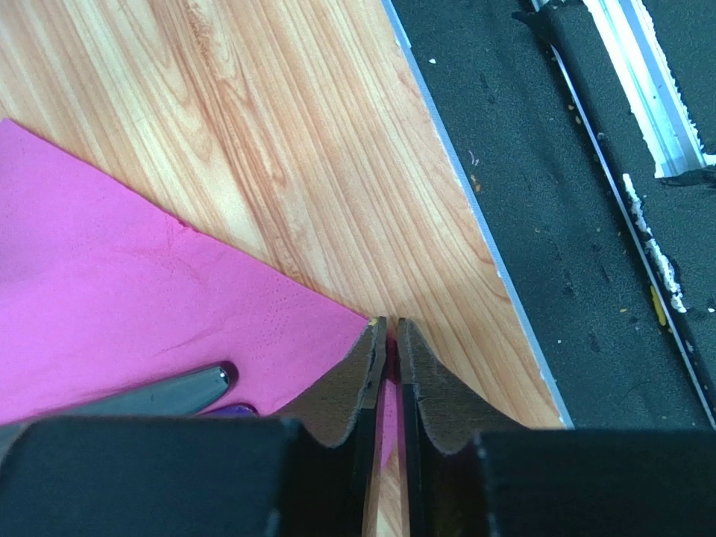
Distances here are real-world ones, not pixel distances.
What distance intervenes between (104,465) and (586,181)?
0.13 m

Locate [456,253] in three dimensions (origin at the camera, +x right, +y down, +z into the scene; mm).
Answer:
(30, -4, 145)

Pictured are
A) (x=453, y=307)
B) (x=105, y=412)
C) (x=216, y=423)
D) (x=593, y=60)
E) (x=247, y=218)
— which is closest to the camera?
(x=216, y=423)

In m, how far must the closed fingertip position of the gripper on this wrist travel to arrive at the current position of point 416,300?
0.01

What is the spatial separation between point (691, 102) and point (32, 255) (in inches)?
9.25

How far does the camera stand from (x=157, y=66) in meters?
0.17

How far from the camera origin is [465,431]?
0.07m

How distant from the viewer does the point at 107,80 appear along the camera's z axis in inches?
7.16

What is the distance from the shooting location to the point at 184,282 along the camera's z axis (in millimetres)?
180

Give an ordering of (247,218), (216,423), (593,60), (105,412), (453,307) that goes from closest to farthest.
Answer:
(216,423) → (593,60) → (453,307) → (247,218) → (105,412)

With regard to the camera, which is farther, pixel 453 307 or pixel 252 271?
pixel 252 271

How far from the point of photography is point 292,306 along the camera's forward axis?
0.545 feet

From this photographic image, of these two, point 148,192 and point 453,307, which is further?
point 148,192

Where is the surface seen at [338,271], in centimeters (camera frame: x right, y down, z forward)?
(-0.6, 0.1, 16.0)

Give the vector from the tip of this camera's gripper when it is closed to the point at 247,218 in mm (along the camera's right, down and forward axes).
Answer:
(-48, -37, 20)

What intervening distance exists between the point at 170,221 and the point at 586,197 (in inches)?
5.43

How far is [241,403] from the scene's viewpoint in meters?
0.18

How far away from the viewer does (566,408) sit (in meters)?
0.14

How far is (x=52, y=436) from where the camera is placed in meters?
0.03

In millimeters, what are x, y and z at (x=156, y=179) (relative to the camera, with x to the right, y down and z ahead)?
(-72, -32, 180)

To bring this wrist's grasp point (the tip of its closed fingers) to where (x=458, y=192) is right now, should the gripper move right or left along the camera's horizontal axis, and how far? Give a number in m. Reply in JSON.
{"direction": "right", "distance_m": 0.019}

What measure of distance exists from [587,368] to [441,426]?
0.09 metres

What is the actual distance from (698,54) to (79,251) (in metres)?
0.21

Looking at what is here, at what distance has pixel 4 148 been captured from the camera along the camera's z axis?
20.1cm

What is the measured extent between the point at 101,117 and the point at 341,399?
156 millimetres

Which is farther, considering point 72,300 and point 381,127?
point 72,300

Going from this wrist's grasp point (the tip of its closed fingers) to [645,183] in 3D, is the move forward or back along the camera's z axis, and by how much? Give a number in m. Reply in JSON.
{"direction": "back", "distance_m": 0.027}
